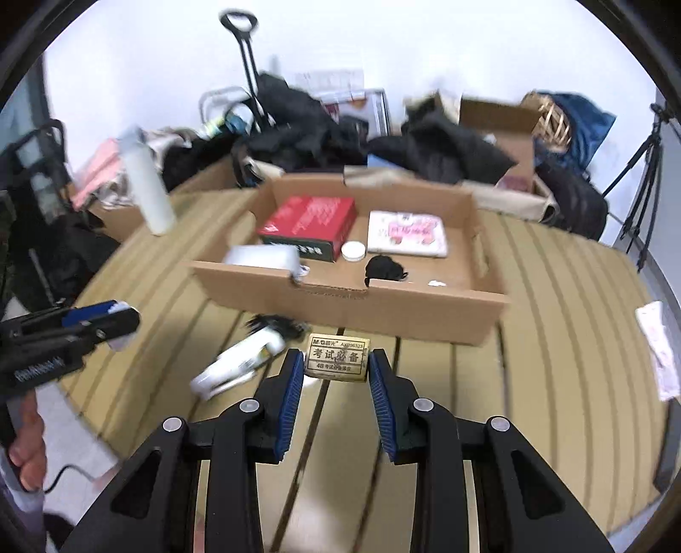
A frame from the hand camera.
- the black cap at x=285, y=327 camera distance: 24.5 centimeters.
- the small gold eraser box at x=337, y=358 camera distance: 11.6 centimeters.
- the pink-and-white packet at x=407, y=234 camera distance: 33.3 centimeters.
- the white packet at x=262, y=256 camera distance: 28.9 centimeters.
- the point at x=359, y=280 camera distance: 30.5 centimeters.
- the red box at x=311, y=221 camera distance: 33.5 centimeters.
